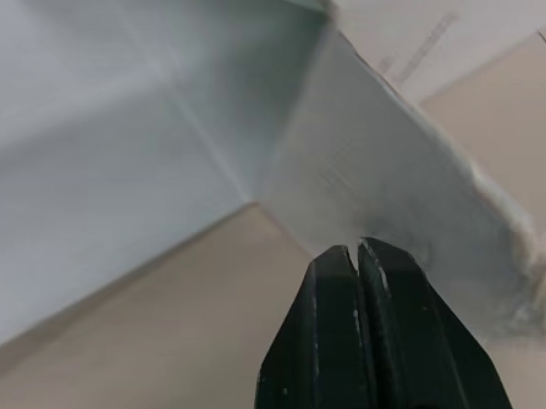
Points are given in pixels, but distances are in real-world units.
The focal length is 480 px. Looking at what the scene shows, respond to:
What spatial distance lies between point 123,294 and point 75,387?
0.025m

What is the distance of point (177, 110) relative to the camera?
0.153 metres

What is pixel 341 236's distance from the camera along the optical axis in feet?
0.355

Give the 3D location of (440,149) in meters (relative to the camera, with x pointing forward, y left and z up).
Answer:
(0.076, -0.027, 0.009)

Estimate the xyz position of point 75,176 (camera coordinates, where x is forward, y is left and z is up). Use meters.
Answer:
(0.142, 0.056, 0.008)

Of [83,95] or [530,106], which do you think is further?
[530,106]

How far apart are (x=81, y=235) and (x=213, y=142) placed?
46mm

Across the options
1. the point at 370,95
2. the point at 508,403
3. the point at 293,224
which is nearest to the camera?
the point at 508,403

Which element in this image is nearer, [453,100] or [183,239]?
[183,239]

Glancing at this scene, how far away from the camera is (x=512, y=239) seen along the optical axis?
7.4 centimetres

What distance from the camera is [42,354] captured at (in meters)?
0.124

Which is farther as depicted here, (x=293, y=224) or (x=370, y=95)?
(x=293, y=224)

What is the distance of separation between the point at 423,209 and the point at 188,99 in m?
0.095

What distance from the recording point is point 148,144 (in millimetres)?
149

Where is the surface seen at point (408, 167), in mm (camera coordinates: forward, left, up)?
(83, -24, 6)

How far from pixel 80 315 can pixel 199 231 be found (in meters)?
0.038

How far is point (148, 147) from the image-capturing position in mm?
149

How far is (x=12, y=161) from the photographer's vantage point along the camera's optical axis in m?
0.141

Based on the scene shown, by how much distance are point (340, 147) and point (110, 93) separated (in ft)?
0.292

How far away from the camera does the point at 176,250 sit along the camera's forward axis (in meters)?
0.139

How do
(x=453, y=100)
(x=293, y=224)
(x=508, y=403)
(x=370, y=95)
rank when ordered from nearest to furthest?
1. (x=508, y=403)
2. (x=370, y=95)
3. (x=293, y=224)
4. (x=453, y=100)

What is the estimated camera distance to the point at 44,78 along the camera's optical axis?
15.1 cm

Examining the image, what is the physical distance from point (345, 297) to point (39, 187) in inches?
4.07
